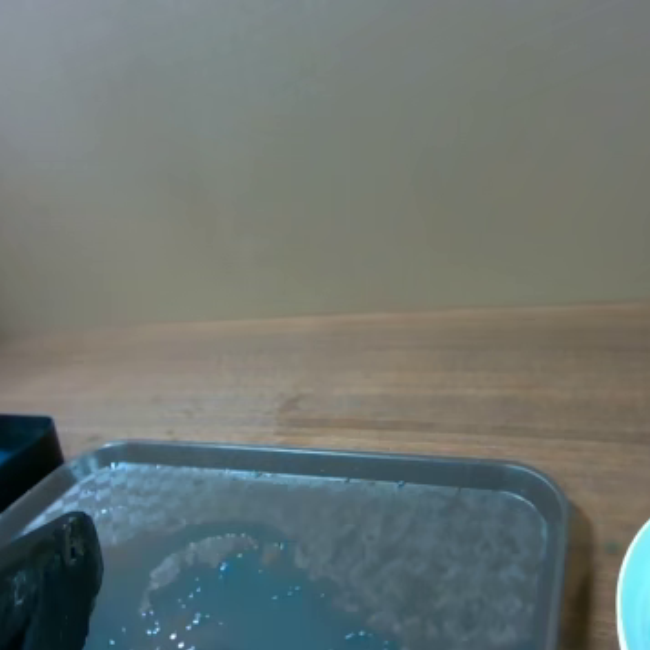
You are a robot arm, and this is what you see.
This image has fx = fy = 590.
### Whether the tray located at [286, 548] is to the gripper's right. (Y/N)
N

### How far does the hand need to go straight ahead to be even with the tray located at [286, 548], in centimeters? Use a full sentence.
For the fingertips to be even with the tray located at [286, 548], the arm must advance 20.2 cm.

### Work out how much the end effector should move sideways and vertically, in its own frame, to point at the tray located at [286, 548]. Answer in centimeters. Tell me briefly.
It's 6.2 cm left and 20.6 cm down.

